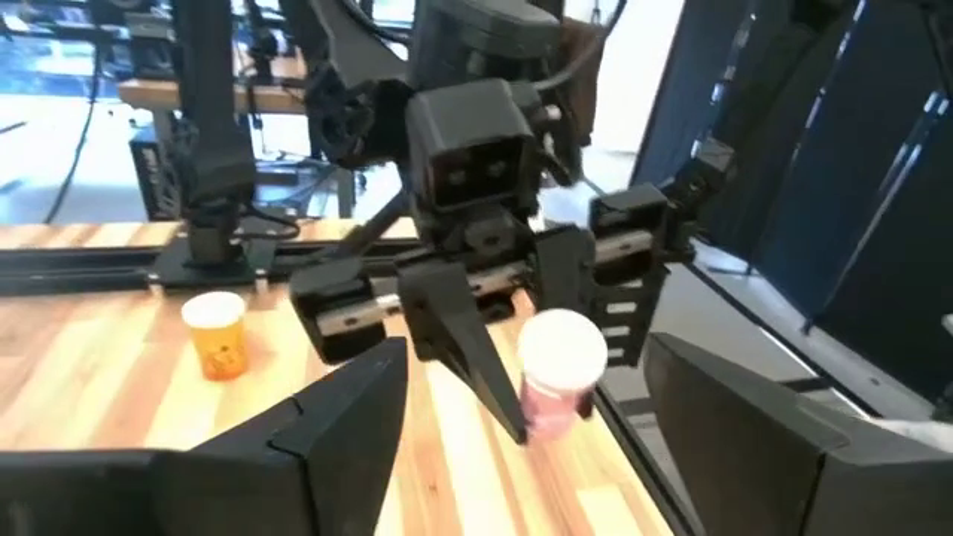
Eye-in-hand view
Would you mind estimating how wide the bottle is (centimeters)?
2.4 cm

Give me the depth of the bottle. Give it in centimeters.
14.4 cm

